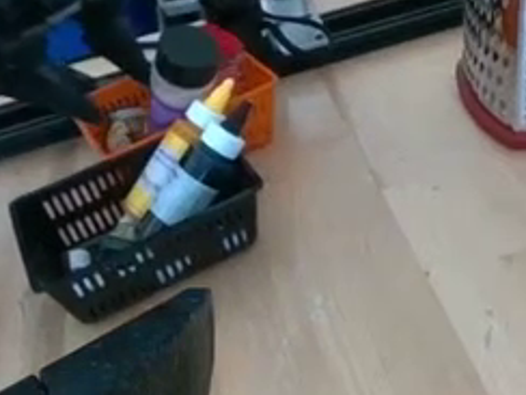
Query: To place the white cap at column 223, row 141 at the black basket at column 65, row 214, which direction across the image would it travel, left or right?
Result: left
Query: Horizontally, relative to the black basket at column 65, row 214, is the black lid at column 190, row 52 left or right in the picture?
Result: right
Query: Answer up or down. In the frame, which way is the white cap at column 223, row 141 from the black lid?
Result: down
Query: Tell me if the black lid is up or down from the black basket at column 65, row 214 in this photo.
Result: up
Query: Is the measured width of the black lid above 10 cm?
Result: no
